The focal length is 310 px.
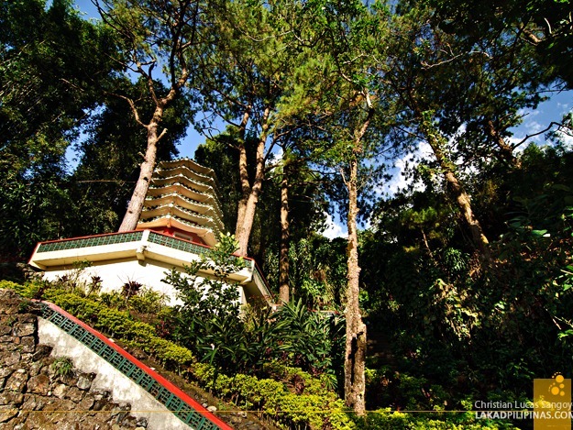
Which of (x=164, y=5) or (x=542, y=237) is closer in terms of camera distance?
(x=542, y=237)

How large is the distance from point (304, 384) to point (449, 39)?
11671 mm

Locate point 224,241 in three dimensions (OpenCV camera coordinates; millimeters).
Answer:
(-1542, 663, 7741)

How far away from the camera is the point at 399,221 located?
12678mm

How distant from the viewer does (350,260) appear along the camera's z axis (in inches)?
298

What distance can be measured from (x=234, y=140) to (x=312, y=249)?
8959 mm

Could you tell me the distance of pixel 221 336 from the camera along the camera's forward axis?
6.80 meters

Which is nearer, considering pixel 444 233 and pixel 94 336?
pixel 94 336

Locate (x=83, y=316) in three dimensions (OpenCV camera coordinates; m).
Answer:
(-4.85, 2.44, 7.58)

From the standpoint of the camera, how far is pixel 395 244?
44.8ft

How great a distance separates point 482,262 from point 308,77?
9310 mm

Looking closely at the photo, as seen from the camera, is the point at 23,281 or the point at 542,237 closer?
the point at 542,237

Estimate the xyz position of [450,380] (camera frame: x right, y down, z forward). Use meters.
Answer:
(3.96, 3.99, 7.26)

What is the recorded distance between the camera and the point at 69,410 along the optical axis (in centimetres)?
559

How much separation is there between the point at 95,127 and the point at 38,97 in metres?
4.07

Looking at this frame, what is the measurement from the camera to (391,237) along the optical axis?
45.2 feet

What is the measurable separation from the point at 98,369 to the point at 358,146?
829cm

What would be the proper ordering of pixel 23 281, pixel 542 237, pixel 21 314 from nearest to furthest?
pixel 542 237 → pixel 21 314 → pixel 23 281

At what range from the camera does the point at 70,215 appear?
1490cm

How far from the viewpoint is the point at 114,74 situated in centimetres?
1875

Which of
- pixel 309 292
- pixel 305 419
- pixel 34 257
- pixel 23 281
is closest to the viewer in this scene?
pixel 305 419

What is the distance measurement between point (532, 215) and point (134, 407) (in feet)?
22.5

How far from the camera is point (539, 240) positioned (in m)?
3.83
